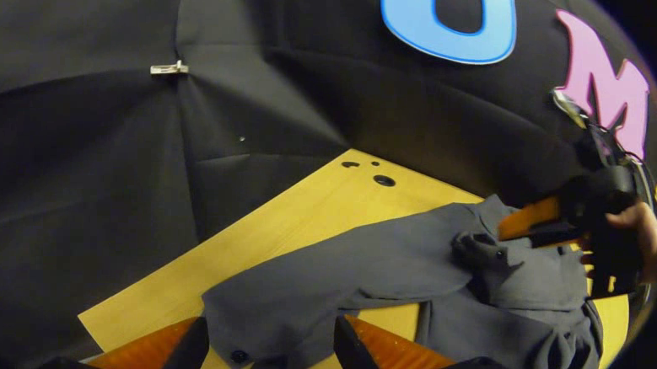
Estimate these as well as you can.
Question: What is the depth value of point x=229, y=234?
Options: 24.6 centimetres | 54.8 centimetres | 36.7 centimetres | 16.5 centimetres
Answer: 36.7 centimetres

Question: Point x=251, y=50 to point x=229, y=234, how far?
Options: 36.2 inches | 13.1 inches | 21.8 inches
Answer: 21.8 inches

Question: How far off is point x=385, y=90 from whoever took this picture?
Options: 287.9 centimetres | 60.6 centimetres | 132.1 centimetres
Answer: 60.6 centimetres

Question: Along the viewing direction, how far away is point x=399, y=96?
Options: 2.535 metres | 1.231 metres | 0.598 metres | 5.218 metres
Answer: 0.598 metres

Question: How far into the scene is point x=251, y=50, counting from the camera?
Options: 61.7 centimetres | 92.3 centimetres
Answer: 61.7 centimetres

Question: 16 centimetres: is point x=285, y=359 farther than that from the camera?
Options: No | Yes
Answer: Yes

